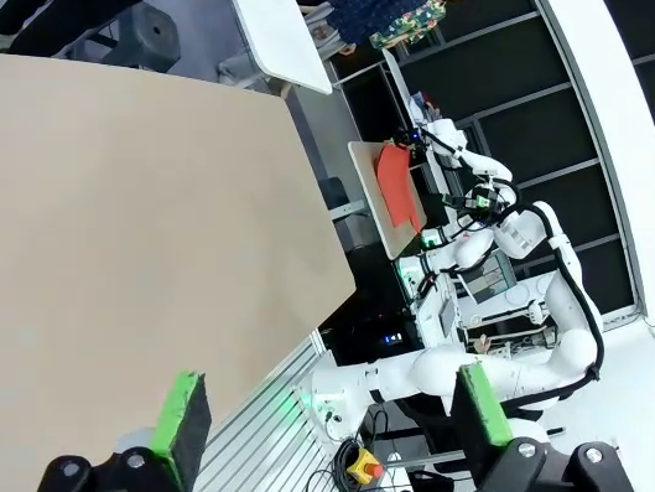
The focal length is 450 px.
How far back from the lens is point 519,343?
458.6 centimetres

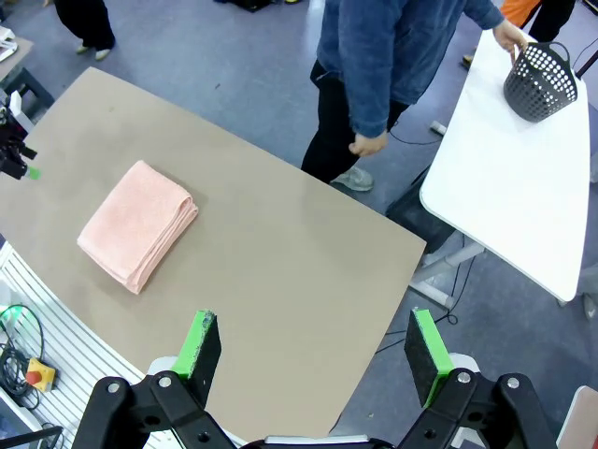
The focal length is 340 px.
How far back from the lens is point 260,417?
62.9 centimetres

